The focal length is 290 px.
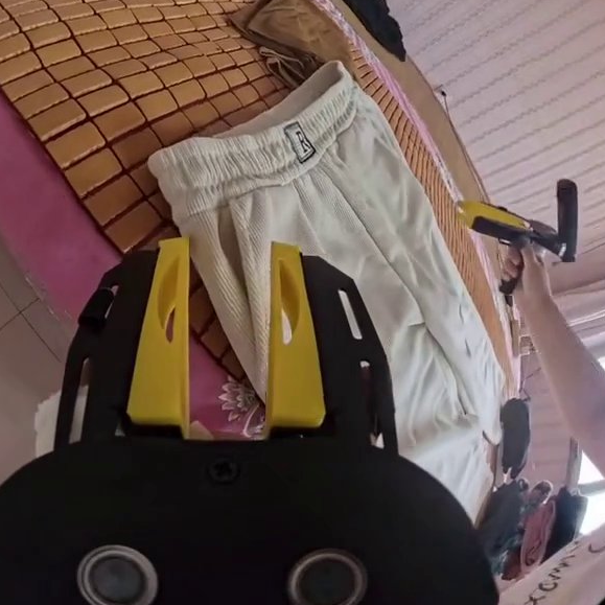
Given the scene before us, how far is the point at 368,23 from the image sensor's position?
816 millimetres

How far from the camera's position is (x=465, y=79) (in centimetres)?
127.3

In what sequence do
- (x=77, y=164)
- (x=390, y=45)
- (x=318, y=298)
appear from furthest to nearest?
(x=390, y=45), (x=77, y=164), (x=318, y=298)

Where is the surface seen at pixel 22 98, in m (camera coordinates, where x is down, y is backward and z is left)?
(-0.127, -0.102, 0.181)

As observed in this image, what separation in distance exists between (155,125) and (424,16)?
185.6 cm

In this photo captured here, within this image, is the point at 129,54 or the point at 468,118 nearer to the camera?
the point at 129,54

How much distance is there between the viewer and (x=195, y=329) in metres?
0.190

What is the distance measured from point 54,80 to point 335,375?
0.827 feet

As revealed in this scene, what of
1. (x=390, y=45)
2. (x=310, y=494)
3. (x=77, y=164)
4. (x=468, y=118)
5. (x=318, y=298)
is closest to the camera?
(x=310, y=494)

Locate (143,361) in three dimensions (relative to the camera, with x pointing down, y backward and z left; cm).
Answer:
(1.7, -6.9, 4.0)

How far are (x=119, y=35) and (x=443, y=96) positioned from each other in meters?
1.864

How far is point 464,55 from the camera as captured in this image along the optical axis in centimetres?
117.1

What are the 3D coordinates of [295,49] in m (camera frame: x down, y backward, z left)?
(-0.338, -0.308, -0.008)

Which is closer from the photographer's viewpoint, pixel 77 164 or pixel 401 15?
pixel 77 164

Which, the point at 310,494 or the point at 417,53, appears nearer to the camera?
the point at 310,494

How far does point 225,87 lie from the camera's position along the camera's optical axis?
23.5 cm

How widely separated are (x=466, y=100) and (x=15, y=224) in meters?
2.025

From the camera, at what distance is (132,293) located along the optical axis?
0.081 m

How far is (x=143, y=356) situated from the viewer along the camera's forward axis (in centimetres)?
7.0

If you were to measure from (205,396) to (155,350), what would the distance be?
0.470 feet

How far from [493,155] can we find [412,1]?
1.018 meters

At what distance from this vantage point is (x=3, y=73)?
87 millimetres

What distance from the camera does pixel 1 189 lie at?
0.368ft
